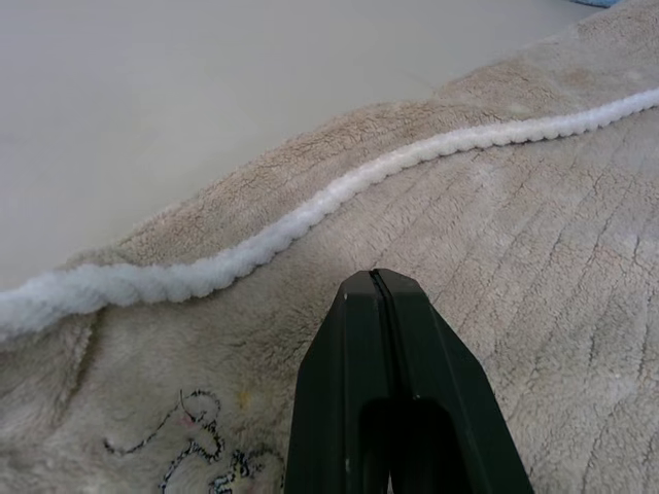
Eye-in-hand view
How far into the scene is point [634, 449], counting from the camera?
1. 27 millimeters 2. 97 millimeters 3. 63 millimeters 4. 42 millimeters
2.

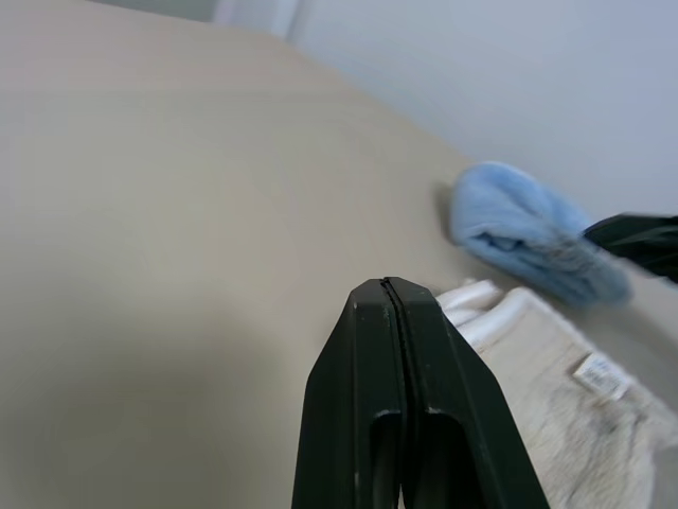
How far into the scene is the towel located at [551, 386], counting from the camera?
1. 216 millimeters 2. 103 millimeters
1.

